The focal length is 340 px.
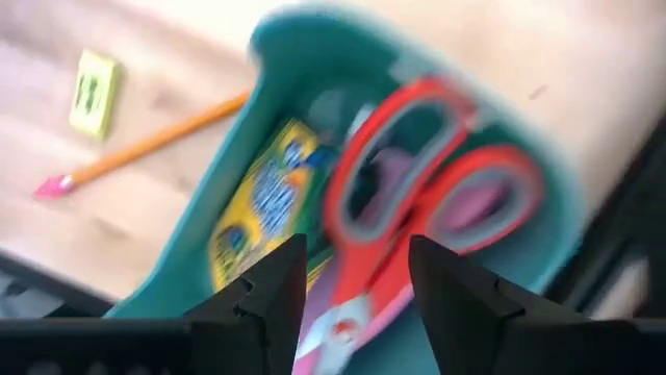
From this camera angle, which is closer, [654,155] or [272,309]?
[272,309]

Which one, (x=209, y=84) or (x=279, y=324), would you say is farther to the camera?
(x=209, y=84)

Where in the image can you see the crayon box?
(255, 203)

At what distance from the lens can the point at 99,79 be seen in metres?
0.21

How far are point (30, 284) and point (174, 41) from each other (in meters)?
0.21

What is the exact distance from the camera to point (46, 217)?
240 mm

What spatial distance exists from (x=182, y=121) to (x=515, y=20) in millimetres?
201

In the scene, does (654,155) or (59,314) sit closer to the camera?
(654,155)

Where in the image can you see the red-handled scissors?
(417, 178)

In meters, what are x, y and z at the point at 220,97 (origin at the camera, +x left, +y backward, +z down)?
(0.067, -0.206, -0.057)

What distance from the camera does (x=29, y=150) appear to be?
9.04 inches

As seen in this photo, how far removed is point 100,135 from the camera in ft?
0.71

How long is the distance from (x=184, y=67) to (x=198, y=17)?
0.03 metres

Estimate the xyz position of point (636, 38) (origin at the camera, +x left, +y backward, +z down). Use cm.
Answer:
(-15.9, -17.4, -7.9)

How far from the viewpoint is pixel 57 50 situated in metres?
0.21

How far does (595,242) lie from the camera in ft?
0.65

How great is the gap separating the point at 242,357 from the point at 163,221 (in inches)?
8.16

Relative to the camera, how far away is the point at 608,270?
0.20 m

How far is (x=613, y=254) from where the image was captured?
7.75 inches
